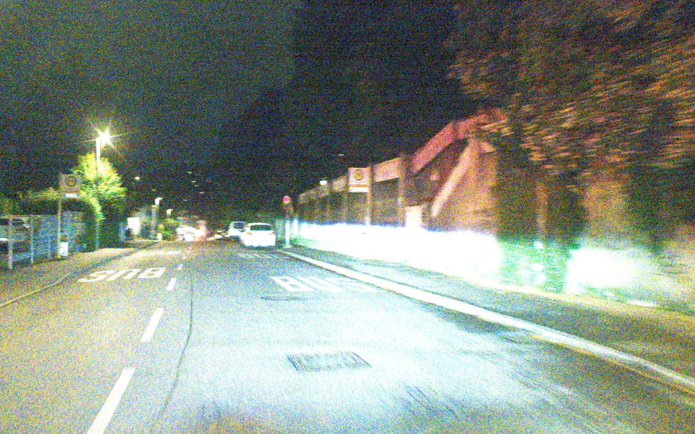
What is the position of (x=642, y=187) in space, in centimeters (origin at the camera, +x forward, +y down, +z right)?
(983, -46, 479)

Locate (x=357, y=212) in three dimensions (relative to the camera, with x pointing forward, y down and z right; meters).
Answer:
(26.40, -0.19, 0.42)

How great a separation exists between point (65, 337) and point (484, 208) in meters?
10.2

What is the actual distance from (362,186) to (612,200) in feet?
44.1

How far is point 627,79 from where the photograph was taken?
366 inches

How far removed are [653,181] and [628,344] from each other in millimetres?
3654

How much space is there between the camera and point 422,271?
16.8 m

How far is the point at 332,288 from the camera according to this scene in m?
14.5

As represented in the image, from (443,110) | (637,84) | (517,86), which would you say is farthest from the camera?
(443,110)

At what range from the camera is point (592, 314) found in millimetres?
9123

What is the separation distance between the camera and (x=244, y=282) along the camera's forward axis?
15377mm

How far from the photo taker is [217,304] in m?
11.2

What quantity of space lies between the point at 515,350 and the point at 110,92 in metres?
43.2

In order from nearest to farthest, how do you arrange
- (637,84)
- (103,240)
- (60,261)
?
(637,84) < (60,261) < (103,240)

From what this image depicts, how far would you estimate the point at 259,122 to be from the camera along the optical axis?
6152 centimetres

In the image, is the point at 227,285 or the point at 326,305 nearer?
the point at 326,305

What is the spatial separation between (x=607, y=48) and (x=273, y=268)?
1331 centimetres

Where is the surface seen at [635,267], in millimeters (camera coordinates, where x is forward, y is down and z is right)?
(10359, 825, 4917)

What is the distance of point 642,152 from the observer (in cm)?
932

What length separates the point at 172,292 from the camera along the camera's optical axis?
1331cm

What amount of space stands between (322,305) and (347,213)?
17.0m

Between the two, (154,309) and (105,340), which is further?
(154,309)

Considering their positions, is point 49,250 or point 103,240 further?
point 103,240
